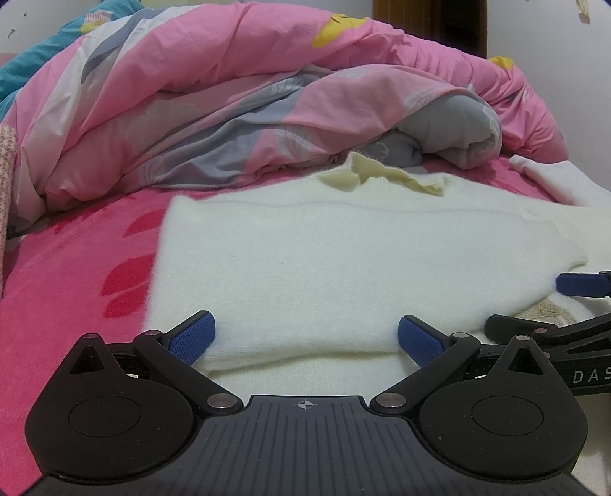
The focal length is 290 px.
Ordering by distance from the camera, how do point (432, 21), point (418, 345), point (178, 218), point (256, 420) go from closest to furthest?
point (256, 420) → point (418, 345) → point (178, 218) → point (432, 21)

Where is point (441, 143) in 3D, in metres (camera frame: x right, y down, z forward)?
(0.209, -0.170, 0.387)

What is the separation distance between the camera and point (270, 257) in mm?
191

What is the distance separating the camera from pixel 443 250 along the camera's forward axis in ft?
0.655

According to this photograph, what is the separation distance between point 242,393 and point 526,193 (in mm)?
517

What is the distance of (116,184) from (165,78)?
15.8cm

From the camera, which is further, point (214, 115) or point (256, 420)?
point (214, 115)

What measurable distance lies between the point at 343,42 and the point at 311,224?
32.5 cm

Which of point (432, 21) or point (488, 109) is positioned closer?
point (488, 109)

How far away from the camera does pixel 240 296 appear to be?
0.162 m

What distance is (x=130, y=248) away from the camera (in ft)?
0.781

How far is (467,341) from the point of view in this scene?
0.284 feet

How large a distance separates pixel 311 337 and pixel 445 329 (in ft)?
0.253

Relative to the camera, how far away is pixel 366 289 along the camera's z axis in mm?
170

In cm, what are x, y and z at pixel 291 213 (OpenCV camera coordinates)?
(-1.2, -3.2, 23.5)

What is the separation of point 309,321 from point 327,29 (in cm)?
41.6

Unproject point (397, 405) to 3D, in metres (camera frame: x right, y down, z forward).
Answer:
(0.022, 0.036, 0.059)

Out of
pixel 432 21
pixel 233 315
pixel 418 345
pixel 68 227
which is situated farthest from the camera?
pixel 432 21

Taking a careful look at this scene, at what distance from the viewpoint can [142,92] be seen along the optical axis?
263 millimetres

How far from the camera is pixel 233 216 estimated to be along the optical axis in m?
0.230

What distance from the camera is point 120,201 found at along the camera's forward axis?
0.305 meters

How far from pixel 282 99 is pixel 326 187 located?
0.148 meters

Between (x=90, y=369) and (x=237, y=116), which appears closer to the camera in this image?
(x=90, y=369)
